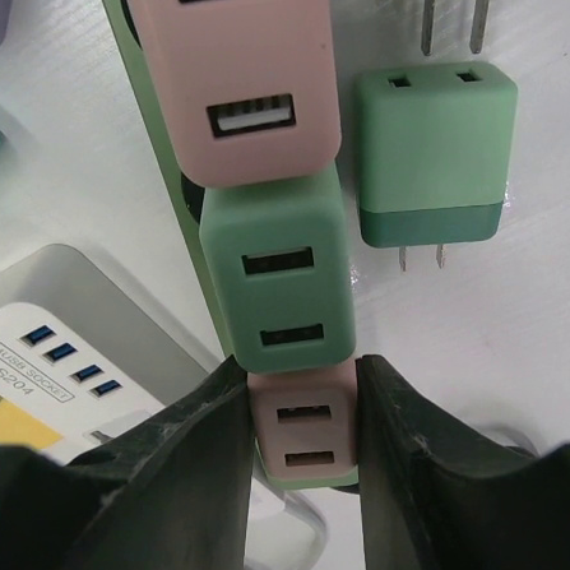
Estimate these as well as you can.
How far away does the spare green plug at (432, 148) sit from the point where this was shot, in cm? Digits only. 12.0
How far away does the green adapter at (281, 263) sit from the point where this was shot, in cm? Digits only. 8.7
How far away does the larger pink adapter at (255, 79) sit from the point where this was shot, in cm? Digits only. 6.9
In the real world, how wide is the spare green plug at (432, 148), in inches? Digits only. 1.5
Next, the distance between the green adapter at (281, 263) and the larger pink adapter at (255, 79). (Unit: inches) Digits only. 1.2
